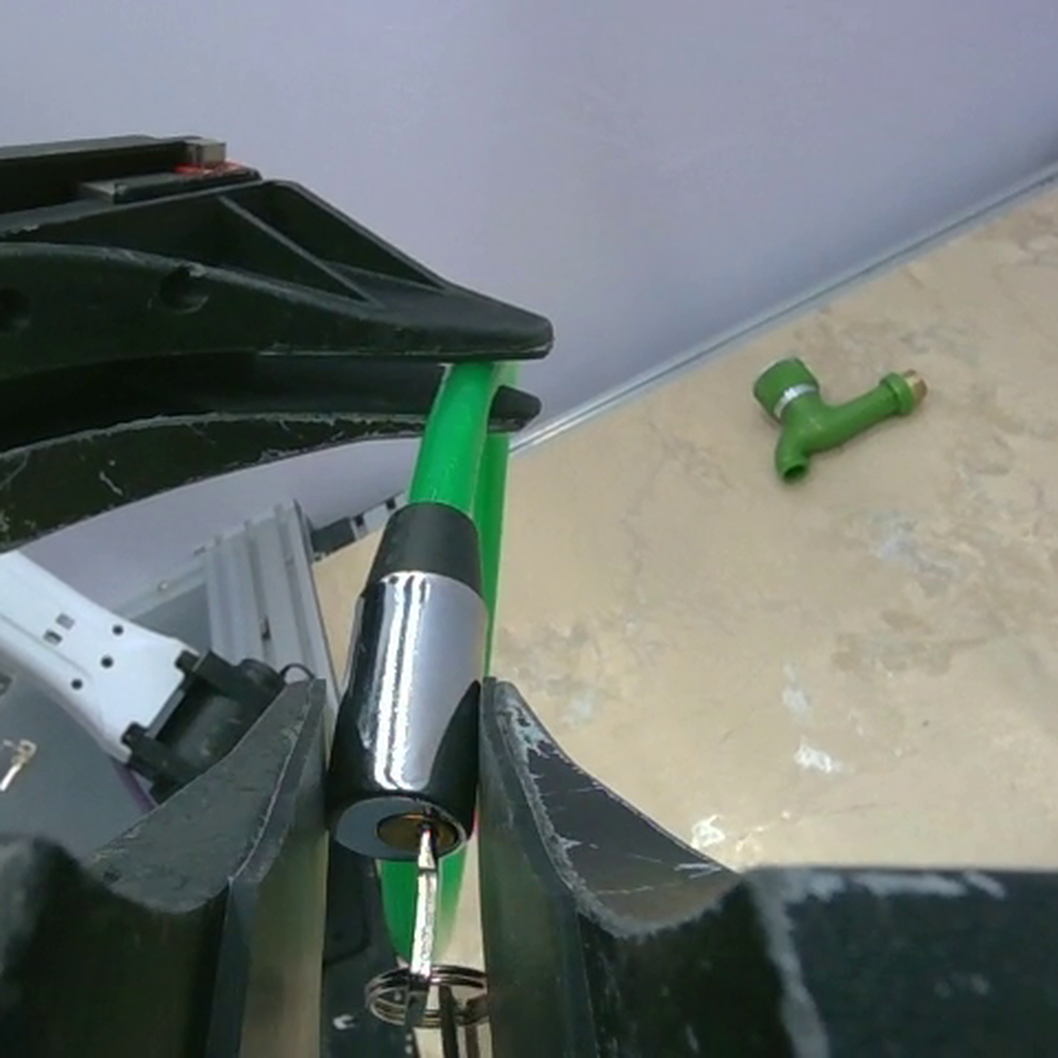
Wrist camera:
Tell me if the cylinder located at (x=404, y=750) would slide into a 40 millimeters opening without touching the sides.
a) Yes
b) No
a
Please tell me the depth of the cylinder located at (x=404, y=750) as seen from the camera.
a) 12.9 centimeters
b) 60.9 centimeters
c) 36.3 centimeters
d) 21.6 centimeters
a
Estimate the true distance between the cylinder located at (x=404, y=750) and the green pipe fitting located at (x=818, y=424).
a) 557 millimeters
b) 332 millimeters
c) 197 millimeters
a
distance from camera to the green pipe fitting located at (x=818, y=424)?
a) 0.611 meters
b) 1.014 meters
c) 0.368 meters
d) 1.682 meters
a
